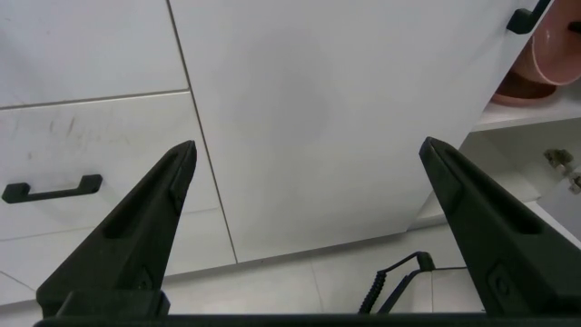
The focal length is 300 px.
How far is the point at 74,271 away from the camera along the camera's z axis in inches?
2.81

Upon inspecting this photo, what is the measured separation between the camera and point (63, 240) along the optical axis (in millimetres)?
456

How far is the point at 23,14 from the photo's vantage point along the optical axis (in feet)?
0.76

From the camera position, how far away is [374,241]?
2.553 feet

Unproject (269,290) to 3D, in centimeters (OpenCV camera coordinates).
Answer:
(-4.8, 27.7, 69.2)

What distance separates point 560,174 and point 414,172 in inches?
17.97

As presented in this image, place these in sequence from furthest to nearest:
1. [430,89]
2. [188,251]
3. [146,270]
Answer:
[188,251] > [430,89] > [146,270]

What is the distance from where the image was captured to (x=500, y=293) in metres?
0.09

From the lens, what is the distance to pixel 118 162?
1.173 ft

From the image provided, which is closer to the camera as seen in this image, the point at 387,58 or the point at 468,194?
the point at 468,194

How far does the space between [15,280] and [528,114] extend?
0.92 metres

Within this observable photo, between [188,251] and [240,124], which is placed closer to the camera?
[240,124]

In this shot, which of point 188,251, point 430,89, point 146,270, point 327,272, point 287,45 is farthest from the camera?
point 327,272

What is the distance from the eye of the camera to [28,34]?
0.24m

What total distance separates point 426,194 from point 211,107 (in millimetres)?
448

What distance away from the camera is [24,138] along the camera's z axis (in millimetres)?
314

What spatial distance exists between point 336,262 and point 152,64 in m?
0.62

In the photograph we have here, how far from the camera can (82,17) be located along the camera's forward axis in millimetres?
240

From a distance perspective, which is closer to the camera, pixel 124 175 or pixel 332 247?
pixel 124 175

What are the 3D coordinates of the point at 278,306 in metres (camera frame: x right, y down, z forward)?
(-0.027, 0.306, 0.672)

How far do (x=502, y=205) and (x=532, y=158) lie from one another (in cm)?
84.8

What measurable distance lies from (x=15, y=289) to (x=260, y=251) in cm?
44.4

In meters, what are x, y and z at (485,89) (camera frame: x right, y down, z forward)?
(0.261, -0.108, 0.399)
